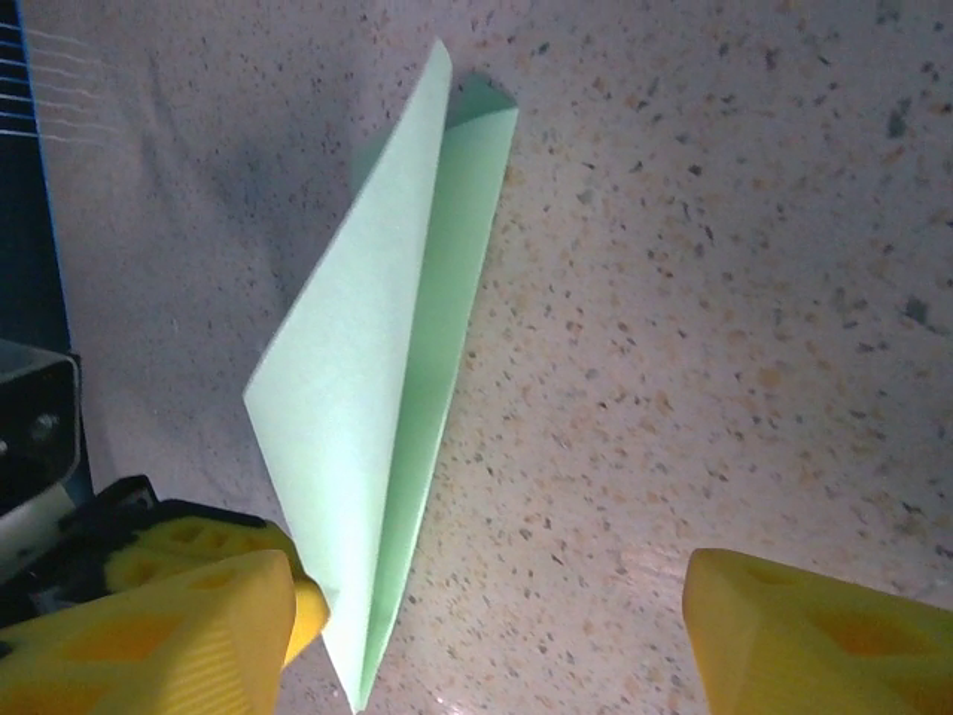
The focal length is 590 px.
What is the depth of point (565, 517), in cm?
15.8
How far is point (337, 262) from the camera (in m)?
0.129
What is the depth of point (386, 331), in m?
0.141
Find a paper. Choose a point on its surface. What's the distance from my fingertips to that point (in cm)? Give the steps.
Where the fingertips would meet: pixel (487, 580), depth: about 9.3 cm
Paper: pixel (349, 393), depth: about 14.4 cm
Ahead = object depth - fingertip depth = 14.4 - 9.3 = 5.1 cm
Right of the fingertips: about -3.3 cm
Down from the fingertips: about -2.7 cm
Straight-line distance = sqrt(ahead^2 + right^2 + down^2) = sqrt(5.1^2 + (-3.3)^2 + (-2.7)^2) = 6.6 cm
